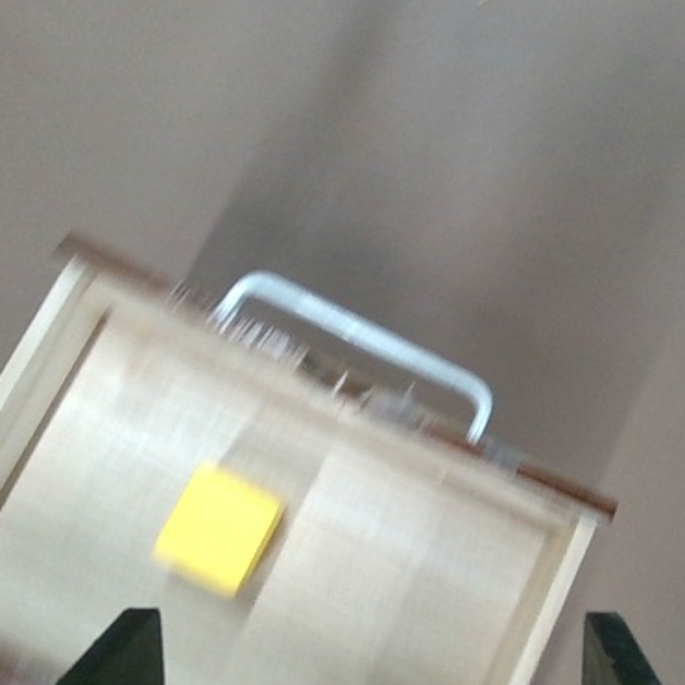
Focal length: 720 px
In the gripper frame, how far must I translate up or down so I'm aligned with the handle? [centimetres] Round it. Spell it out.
Six centimetres up.
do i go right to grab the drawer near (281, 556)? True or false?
False.
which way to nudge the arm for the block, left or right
Left.
